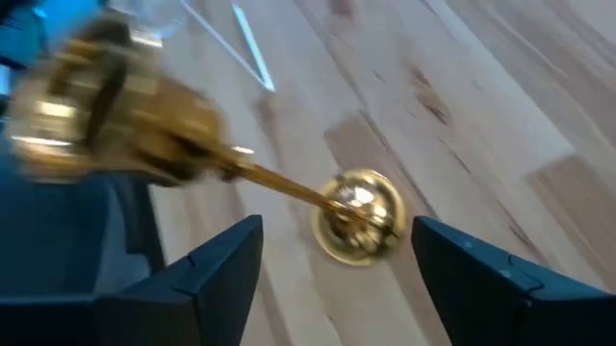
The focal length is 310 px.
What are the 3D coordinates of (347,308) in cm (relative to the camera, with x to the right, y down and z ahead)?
(2.3, 9.4, 21.3)

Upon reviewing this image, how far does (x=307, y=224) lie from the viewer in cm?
23.9

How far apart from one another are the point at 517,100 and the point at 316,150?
0.472 ft

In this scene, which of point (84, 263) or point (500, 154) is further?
point (84, 263)

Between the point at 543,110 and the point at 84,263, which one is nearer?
the point at 543,110

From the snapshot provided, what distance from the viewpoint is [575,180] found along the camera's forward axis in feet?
0.59

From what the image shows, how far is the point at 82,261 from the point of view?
0.50 m

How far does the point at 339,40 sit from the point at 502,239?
198 millimetres

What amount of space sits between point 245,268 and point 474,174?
0.17 metres

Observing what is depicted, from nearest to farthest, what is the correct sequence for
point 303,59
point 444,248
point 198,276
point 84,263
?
point 198,276 → point 444,248 → point 303,59 → point 84,263

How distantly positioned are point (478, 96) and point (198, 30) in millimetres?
295

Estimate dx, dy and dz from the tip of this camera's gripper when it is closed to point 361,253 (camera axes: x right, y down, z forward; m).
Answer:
(0.022, 0.038, 0.108)

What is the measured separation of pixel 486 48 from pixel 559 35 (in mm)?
43

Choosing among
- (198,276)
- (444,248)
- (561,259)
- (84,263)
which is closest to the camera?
(198,276)

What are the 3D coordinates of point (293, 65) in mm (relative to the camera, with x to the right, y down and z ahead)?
(-19, -97, 281)

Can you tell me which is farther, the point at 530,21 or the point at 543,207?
the point at 530,21

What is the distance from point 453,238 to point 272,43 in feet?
0.88

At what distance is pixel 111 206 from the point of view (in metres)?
0.59

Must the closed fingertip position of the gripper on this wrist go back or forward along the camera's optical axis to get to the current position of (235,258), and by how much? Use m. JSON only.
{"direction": "back", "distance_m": 0.034}

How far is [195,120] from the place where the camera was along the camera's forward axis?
6.8 centimetres

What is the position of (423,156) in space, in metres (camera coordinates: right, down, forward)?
(0.077, -0.012, 0.218)

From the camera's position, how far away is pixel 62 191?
0.53m

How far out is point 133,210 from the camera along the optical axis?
0.62 meters

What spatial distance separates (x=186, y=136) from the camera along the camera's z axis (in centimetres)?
6.7

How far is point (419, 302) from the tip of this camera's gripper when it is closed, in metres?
0.12

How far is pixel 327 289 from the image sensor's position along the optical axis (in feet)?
0.73

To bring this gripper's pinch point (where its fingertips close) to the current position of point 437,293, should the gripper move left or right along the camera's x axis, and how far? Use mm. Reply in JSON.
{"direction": "right", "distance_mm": 25}
